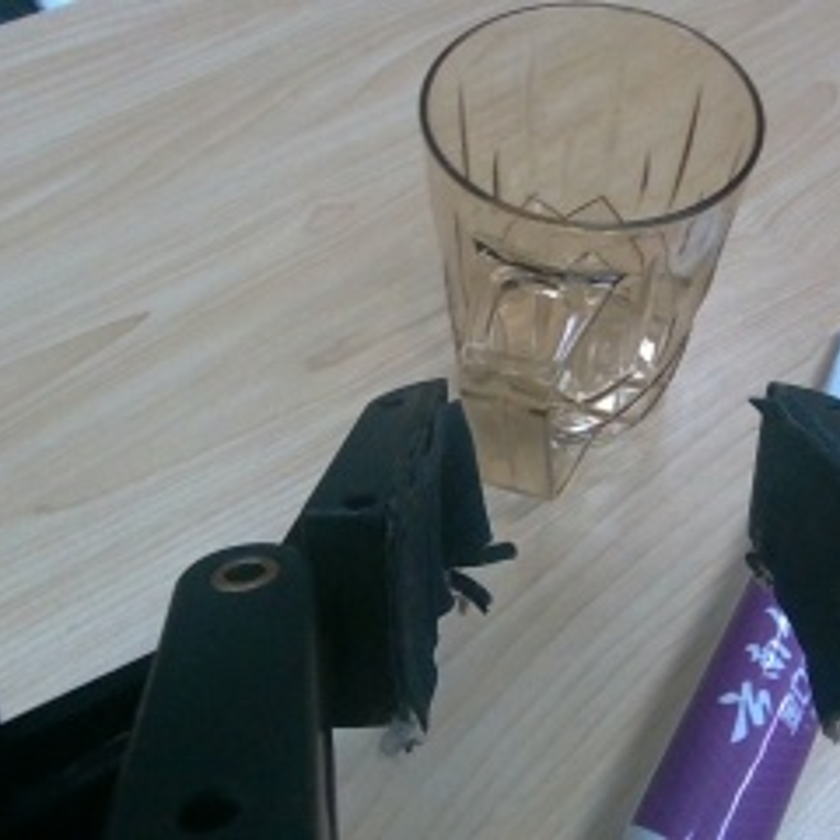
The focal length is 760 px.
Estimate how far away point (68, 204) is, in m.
0.286
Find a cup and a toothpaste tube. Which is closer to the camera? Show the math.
Cup: at (589, 106), depth ~ 21.3 cm
Toothpaste tube: at (722, 782), depth ~ 16.8 cm
Comparison: 16.8 < 21.3
Closer: toothpaste tube
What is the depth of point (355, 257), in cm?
27.6
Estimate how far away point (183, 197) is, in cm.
29.0
